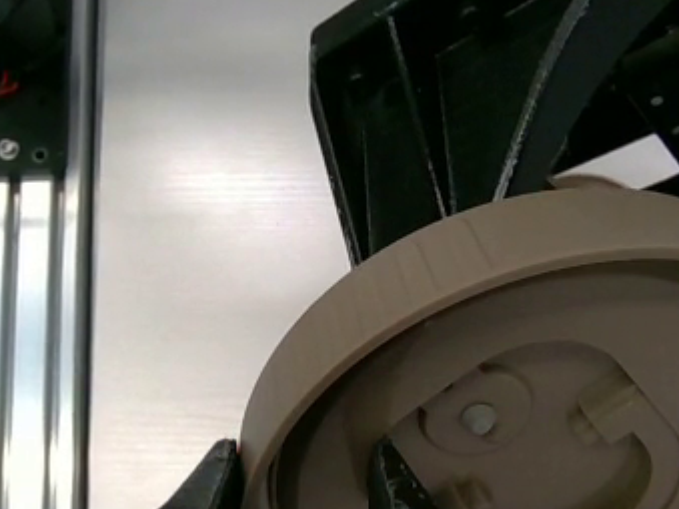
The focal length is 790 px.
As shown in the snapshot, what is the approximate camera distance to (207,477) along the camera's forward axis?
118 mm

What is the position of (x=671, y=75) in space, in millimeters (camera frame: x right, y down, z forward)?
(80, -43, 196)

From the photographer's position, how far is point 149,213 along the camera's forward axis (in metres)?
0.525

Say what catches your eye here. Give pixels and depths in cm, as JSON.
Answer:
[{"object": "lid", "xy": [565, 425], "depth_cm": 14.7}]

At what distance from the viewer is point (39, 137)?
530 millimetres

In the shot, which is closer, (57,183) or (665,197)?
(665,197)

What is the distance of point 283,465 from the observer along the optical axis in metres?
0.139

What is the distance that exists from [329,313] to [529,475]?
2.37 inches

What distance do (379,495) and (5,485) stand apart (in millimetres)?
422

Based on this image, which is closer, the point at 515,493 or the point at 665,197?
the point at 665,197

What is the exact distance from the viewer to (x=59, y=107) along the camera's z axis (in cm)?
53.7

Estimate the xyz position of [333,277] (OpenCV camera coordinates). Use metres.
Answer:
(-0.004, 0.016, 0.512)

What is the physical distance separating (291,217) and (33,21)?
20.7 cm

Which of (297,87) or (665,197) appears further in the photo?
(297,87)

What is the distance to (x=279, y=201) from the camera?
52.9 cm

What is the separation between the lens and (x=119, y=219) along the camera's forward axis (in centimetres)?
52.3

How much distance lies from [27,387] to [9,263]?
0.276ft

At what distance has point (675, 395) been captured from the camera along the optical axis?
140 mm
